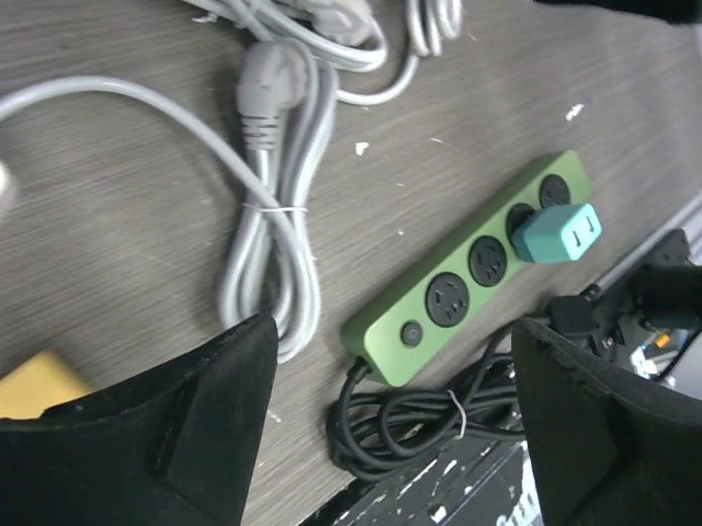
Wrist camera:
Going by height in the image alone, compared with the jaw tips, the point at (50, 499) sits lower.
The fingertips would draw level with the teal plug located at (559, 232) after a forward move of 13.0 cm.
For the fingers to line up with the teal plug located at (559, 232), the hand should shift 10.5 cm to the right.
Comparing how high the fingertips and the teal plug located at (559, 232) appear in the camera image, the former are lower.
